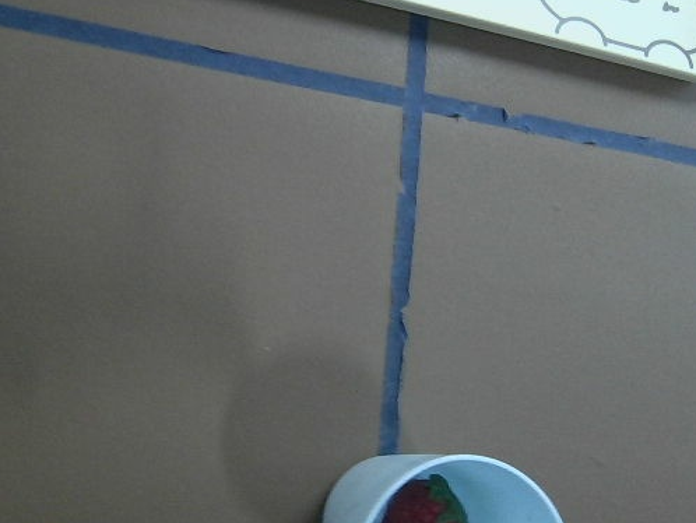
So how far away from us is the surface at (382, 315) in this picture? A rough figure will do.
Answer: 30 centimeters
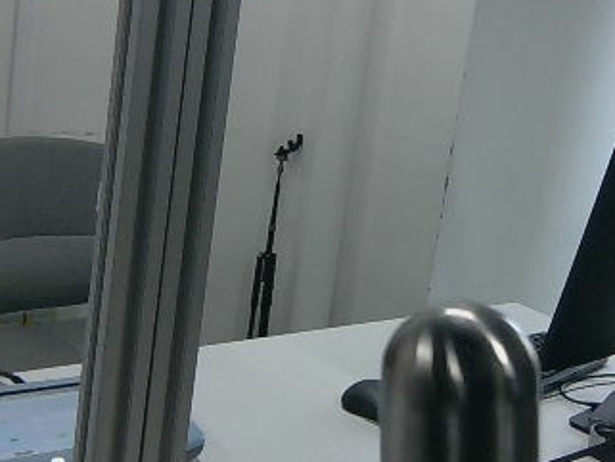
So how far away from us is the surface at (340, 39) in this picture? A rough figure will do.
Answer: 264 centimeters
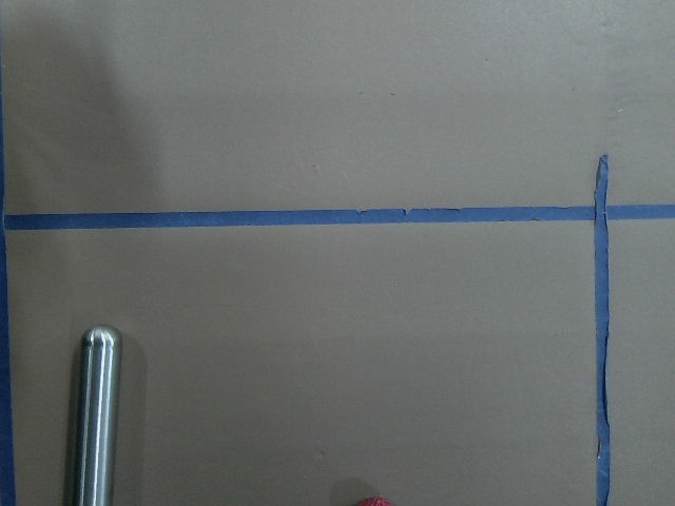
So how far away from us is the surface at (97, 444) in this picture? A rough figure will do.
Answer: 30 centimeters
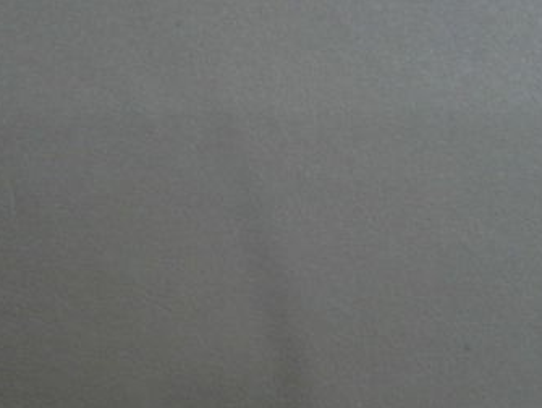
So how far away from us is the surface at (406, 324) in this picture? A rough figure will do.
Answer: 16 centimeters
